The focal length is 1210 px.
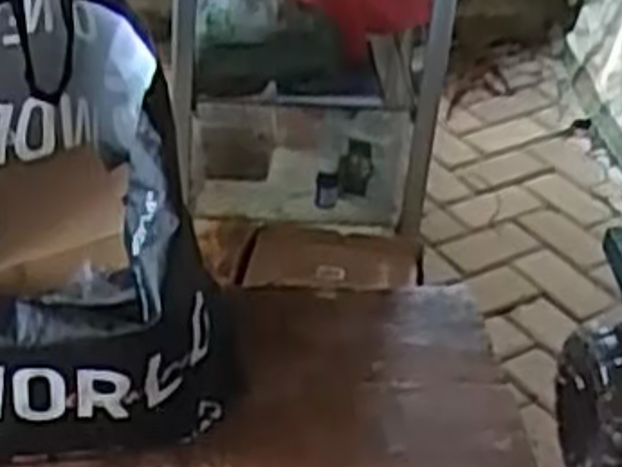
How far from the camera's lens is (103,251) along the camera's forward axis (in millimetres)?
1160

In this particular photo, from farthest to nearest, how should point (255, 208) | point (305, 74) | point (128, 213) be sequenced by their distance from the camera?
point (255, 208) > point (305, 74) > point (128, 213)

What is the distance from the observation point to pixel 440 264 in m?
2.337

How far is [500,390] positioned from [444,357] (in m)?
0.084

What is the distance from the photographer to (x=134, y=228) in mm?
1140

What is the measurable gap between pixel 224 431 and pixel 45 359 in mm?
264

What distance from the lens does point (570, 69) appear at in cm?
279.4

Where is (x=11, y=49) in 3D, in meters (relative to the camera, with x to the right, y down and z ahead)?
(-0.345, -0.212, 1.376)

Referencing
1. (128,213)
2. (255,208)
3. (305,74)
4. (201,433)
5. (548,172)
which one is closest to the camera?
(128,213)

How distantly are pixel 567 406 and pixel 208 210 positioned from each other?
2.094ft

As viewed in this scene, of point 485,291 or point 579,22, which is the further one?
point 579,22

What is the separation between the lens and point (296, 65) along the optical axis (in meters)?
1.668

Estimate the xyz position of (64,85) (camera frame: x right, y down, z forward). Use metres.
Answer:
(-0.297, -0.178, 1.443)

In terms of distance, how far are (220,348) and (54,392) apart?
0.707ft

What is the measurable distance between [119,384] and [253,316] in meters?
0.308

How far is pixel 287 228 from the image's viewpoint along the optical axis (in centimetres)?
182.3

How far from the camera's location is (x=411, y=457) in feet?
4.209

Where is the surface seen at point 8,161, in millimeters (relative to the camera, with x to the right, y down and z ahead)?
(-358, -85, 1414)

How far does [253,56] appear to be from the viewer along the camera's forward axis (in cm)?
169.9

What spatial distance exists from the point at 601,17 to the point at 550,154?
358mm

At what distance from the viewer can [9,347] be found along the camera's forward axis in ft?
3.509

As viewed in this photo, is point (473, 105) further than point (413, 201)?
Yes

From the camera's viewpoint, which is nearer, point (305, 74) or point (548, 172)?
point (305, 74)
